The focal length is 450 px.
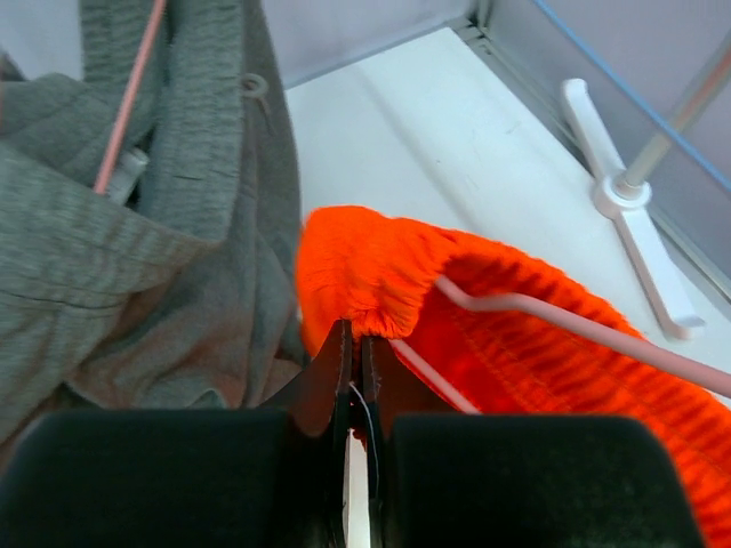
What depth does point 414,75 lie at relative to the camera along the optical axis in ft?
2.109

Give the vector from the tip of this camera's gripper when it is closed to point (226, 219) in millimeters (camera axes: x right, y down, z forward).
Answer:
(-74, -51, 92)

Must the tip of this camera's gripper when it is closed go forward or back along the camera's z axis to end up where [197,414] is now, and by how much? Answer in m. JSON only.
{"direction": "back", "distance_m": 0.113}

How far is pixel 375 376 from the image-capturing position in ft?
0.320

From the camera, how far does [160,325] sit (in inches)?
10.32

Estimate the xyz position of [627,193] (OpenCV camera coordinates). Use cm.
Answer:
(30.2, -9.8, 51.2)

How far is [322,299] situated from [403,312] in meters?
0.028

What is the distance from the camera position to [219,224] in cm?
23.7

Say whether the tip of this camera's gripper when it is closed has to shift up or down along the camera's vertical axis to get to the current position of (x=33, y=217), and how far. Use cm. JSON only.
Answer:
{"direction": "up", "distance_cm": 4.0}

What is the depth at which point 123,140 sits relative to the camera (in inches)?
9.74

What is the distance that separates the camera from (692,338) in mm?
476

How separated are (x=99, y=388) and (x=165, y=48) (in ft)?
0.731

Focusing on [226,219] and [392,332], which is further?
[226,219]

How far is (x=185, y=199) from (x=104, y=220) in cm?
9.0

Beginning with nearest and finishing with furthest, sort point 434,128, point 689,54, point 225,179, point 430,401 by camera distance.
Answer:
point 430,401
point 225,179
point 689,54
point 434,128

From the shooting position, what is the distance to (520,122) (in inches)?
23.84

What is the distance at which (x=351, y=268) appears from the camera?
0.453ft

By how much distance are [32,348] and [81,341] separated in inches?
0.77

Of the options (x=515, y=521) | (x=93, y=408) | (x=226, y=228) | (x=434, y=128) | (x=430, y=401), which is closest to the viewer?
(x=515, y=521)

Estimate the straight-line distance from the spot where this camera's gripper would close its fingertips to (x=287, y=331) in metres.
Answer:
0.280

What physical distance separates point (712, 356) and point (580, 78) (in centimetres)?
39.7

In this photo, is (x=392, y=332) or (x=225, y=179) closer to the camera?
(x=392, y=332)

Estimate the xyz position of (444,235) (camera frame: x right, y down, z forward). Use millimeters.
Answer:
(23, -13, 134)

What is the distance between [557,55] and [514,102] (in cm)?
9.8

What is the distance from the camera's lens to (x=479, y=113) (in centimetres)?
61.2

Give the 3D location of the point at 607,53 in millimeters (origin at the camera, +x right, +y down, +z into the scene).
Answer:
(307, -288, 563)

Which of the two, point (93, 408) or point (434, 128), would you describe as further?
point (434, 128)
